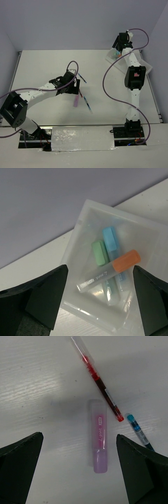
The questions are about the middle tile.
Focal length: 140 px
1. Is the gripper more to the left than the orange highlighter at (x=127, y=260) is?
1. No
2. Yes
2
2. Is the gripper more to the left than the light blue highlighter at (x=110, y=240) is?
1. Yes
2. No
1
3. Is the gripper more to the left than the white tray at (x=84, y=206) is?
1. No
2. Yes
1
